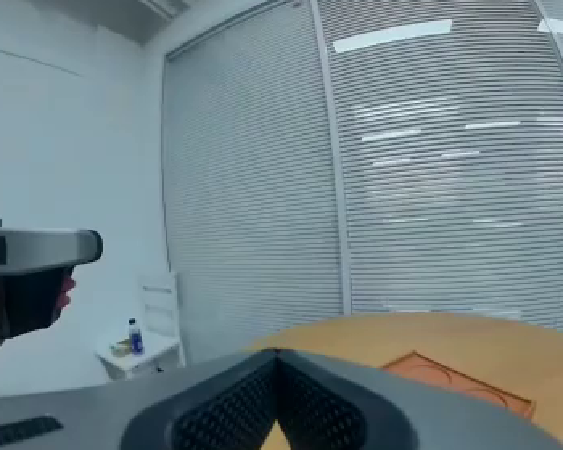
deeper object, pixel (324, 69) vs the box at pixel (457, 384): Pixel (324, 69).
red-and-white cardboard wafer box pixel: Not visible.
depth reading for pixel (287, 20): 1138 millimetres.
